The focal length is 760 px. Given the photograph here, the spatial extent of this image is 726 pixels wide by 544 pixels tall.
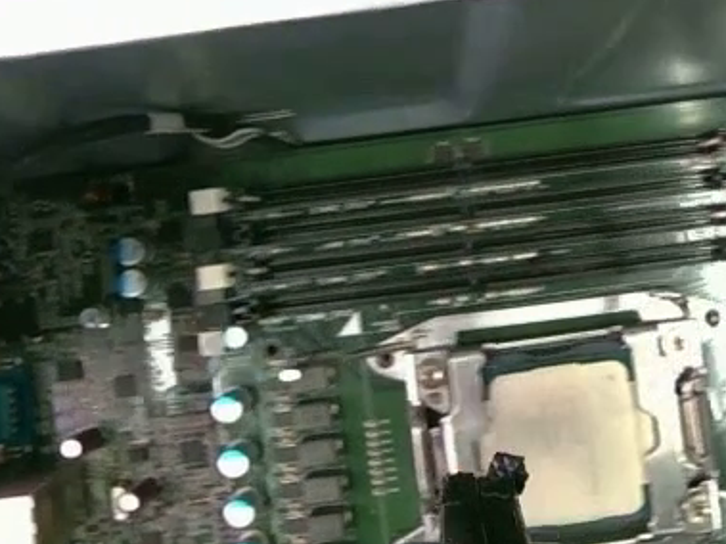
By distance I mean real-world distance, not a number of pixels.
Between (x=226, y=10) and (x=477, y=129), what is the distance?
154 millimetres

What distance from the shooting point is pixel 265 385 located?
226 mm

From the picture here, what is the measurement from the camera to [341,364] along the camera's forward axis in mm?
224

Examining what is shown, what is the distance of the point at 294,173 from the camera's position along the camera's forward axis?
8.78 inches

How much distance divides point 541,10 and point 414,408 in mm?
130

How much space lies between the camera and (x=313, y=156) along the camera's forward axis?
0.729 feet

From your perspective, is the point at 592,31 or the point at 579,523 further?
the point at 579,523

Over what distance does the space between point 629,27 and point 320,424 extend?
0.137 meters

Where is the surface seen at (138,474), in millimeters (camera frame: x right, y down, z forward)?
(-64, 58, 232)

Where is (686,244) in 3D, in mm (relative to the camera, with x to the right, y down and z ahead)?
(93, -8, 211)

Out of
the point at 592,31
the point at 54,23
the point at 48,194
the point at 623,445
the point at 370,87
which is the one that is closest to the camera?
the point at 54,23

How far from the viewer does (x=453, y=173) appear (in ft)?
0.714

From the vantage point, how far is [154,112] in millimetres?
177

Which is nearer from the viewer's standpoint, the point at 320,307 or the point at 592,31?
the point at 592,31

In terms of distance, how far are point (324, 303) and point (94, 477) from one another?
0.084 m

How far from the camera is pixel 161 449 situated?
230 mm

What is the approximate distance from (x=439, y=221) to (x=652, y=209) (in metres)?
0.061

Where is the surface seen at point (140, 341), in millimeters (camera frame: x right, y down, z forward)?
(-64, 20, 230)

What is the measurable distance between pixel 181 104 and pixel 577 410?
5.19 inches

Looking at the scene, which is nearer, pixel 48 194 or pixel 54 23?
pixel 54 23

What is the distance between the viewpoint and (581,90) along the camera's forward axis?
19.3 centimetres

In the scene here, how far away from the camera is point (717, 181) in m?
0.206

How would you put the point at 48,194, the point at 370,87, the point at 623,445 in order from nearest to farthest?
the point at 370,87, the point at 623,445, the point at 48,194
